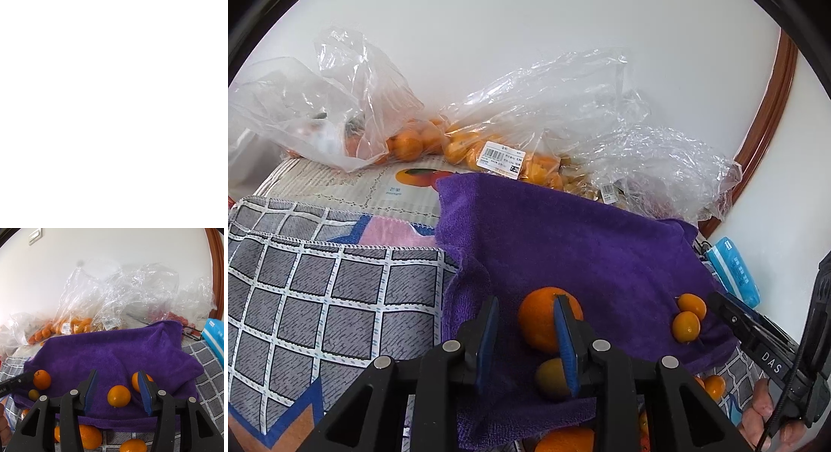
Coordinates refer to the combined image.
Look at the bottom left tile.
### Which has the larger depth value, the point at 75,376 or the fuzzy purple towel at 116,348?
the fuzzy purple towel at 116,348

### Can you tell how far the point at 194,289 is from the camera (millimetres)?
~248 millimetres

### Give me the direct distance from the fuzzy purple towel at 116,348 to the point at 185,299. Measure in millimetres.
~290 millimetres

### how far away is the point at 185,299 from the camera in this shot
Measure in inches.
~11.0 inches

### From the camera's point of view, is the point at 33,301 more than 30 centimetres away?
yes

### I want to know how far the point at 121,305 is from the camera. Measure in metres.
~0.265 metres

